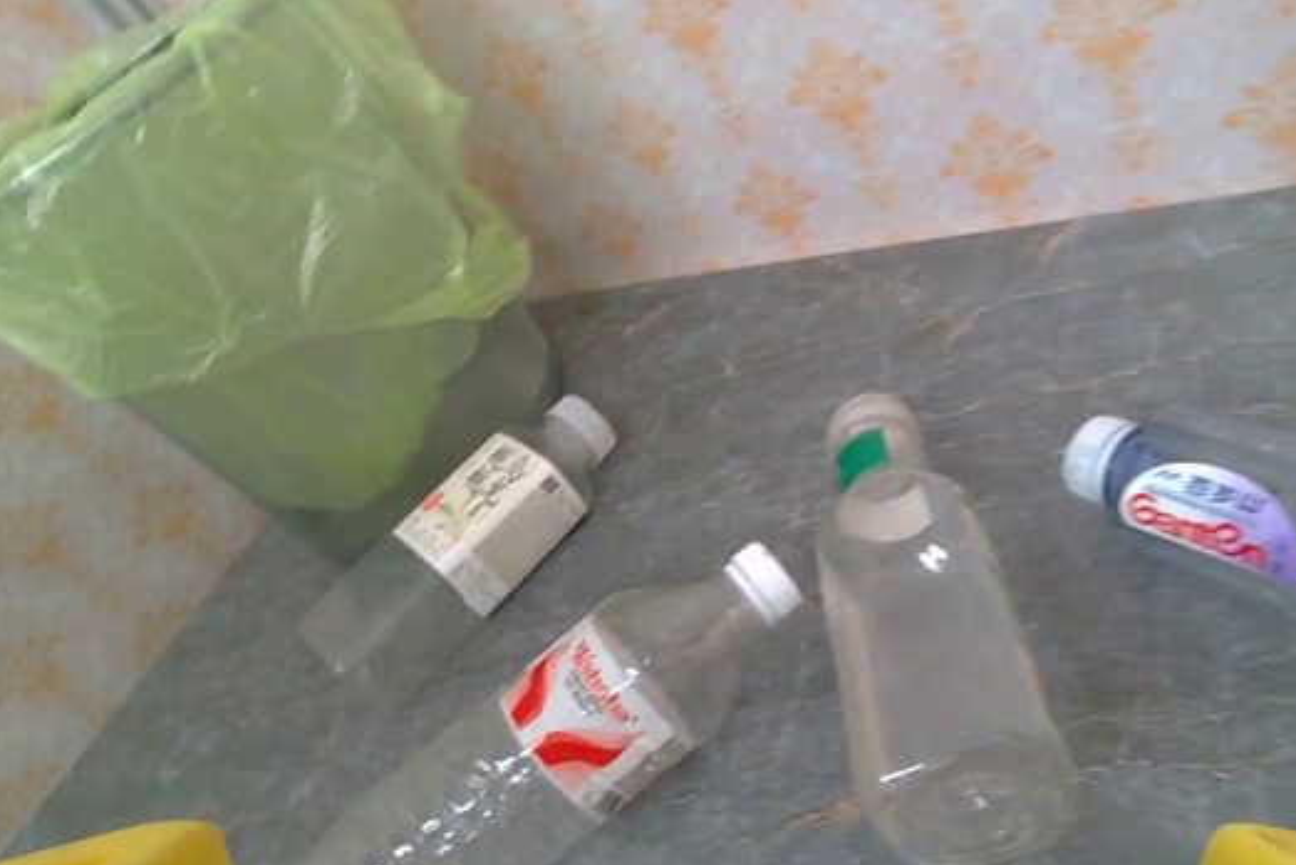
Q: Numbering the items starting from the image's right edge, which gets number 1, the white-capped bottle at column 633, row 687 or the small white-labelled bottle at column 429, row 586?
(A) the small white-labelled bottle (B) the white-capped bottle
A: (B)
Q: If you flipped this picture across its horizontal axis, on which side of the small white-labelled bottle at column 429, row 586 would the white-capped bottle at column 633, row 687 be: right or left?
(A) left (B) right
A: (B)
